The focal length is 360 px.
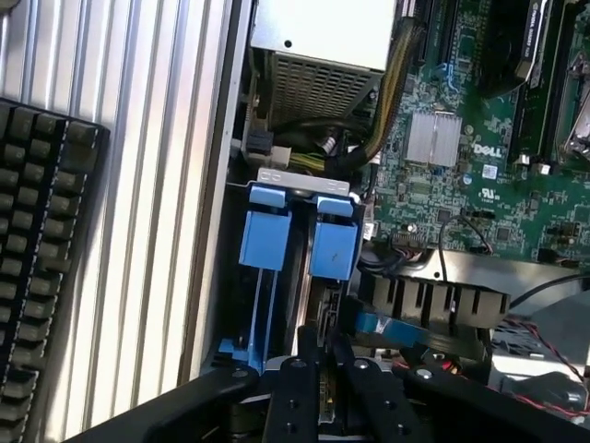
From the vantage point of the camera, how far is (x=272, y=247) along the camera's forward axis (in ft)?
0.573

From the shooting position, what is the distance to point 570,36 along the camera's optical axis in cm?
31.5

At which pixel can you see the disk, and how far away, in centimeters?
(334, 248), 17.7 centimeters

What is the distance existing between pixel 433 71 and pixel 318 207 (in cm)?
21.9

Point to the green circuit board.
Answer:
(461, 156)

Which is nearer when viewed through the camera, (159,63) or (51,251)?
(51,251)

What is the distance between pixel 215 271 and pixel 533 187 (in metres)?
0.306

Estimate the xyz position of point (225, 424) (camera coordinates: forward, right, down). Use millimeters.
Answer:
(96, -18, 53)

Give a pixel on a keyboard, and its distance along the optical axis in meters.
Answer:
(36,257), 0.290 meters

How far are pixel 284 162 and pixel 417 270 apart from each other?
0.602 ft

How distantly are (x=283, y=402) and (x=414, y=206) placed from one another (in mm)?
264

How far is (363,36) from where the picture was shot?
163mm

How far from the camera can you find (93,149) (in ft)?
0.966

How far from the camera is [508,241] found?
0.329 meters

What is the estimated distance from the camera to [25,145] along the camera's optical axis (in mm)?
280

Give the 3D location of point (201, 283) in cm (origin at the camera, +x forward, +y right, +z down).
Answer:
(16.0, -4.1, 2.6)

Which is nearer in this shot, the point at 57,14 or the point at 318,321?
the point at 318,321

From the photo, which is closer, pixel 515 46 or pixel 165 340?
pixel 515 46

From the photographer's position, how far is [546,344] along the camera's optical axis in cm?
28.8

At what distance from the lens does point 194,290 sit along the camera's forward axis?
16.0 cm
